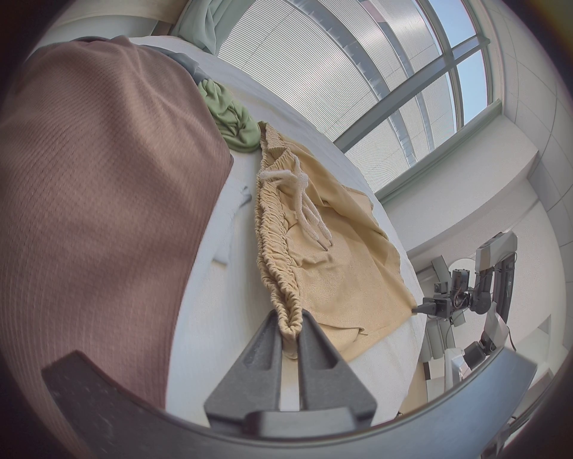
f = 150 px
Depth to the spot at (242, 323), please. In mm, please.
about 88 mm
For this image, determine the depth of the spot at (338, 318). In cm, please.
about 13.0 cm
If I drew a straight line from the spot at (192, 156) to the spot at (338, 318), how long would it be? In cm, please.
about 18.2 cm
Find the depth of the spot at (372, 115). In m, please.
about 1.102 m
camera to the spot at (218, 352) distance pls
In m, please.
about 0.069 m
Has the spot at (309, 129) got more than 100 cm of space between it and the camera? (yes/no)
no
